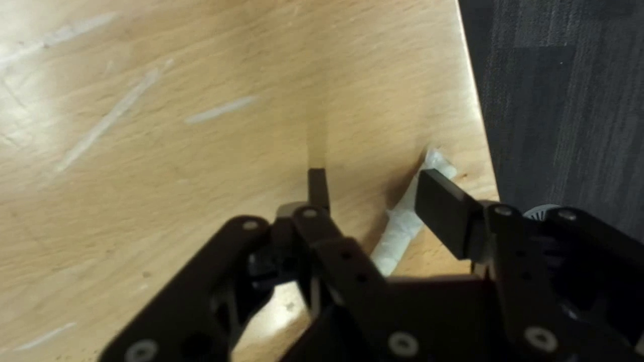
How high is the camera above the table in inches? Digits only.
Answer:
6.1
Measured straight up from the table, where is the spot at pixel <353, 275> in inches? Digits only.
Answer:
3.3
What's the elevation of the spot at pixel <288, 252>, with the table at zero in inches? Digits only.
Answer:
2.3
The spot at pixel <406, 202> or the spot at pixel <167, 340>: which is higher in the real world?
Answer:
spot at pixel <167, 340>
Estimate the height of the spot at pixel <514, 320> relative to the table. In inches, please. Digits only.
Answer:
4.0
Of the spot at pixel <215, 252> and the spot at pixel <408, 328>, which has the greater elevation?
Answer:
spot at pixel <408, 328>
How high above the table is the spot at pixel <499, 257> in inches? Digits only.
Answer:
3.1
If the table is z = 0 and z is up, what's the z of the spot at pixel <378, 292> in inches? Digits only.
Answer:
3.6
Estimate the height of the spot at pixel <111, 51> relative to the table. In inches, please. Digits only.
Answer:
0.0
